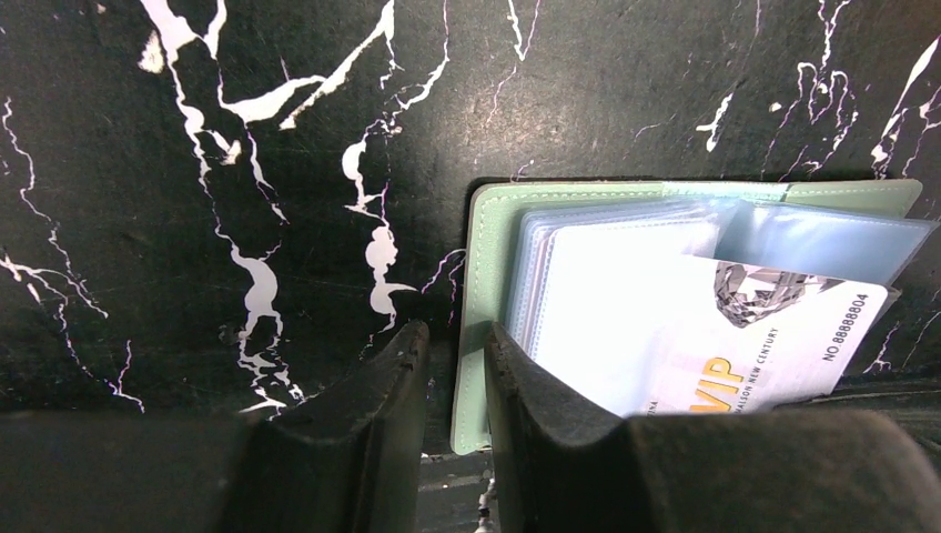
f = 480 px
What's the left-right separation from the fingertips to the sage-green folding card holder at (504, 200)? 1.4 cm to the right
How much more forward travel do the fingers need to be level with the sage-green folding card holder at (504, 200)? 1.6 cm
